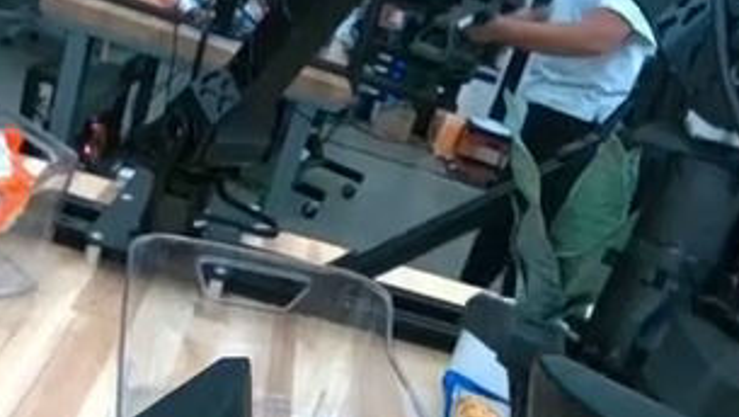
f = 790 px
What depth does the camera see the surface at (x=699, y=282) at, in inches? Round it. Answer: Close to 16 inches.
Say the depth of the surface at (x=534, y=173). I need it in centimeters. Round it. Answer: Close to 61 centimeters.
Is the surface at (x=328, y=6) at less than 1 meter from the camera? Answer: yes
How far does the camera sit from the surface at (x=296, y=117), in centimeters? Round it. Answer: About 198 centimeters from the camera.
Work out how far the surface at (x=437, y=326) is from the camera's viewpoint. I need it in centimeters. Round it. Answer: The depth is 73 centimeters.
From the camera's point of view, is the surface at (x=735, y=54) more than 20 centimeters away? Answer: yes
